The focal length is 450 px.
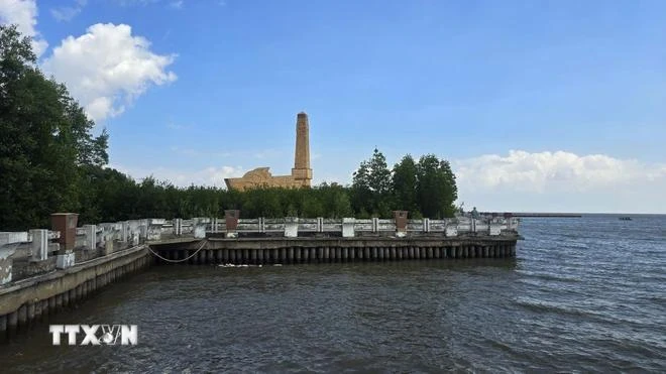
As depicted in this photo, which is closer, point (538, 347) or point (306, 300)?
point (538, 347)

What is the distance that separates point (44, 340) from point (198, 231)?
17.4 meters

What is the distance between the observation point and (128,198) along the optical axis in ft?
139

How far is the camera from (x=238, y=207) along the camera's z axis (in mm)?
44688

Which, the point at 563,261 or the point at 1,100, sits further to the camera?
the point at 563,261

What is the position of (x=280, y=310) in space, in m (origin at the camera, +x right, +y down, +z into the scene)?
(-1.92, 4.49, 16.12)

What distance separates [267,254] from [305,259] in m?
2.52

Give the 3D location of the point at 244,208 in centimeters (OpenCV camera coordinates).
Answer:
(-871, 209, 4397)

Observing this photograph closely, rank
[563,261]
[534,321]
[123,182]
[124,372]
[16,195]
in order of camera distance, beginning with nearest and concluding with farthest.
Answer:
[124,372]
[534,321]
[16,195]
[563,261]
[123,182]

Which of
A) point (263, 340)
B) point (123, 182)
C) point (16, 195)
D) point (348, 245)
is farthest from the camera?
point (123, 182)

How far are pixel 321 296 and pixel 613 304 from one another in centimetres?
1263

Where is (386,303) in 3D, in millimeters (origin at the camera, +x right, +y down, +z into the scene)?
(2160, 4683, 17844)

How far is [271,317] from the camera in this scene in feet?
50.0

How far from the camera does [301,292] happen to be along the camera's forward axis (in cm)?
1966

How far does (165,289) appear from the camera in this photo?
791 inches

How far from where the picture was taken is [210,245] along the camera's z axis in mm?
29266

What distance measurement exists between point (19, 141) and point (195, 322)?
19.5m

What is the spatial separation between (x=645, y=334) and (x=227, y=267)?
21.3 m

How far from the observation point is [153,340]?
12422 millimetres

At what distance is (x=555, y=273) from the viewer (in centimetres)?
2877

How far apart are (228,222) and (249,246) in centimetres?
216

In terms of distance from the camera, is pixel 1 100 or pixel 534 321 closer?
pixel 534 321

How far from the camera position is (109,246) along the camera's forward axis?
19.5 meters
